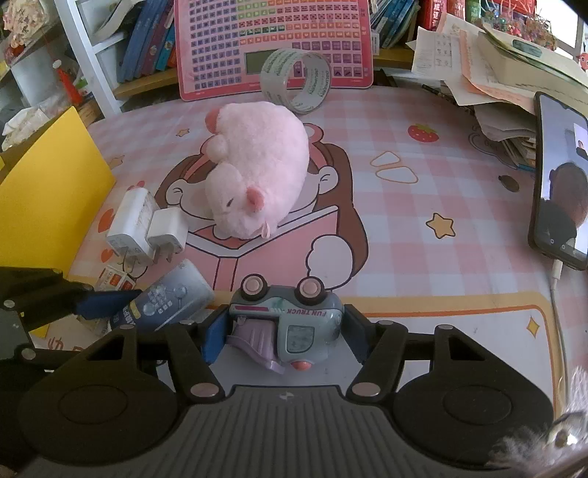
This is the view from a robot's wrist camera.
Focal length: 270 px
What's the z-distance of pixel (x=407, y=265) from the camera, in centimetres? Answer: About 17.9 cm.
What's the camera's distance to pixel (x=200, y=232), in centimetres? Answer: Somewhere near 22.3 cm.
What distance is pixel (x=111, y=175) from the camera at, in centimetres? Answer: Pixel (x=111, y=175) sits about 28.5 cm away.
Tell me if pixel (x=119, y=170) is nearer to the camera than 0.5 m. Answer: yes
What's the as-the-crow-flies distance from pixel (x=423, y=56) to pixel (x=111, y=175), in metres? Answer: Estimated: 0.412 m.
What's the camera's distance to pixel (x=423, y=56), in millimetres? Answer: Roughly 243 mm from the viewpoint.
